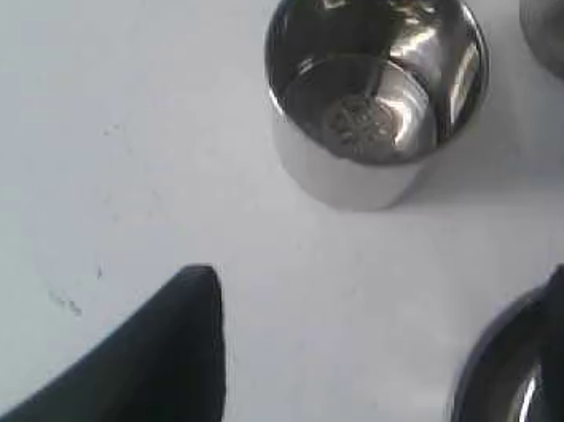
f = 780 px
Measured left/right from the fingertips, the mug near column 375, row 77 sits 0.2cm to the left.
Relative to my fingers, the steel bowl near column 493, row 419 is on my right.
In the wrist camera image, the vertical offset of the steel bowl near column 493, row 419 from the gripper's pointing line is 14.0cm down.
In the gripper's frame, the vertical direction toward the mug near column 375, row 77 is down.
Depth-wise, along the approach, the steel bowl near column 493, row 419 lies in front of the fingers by 13.7cm.
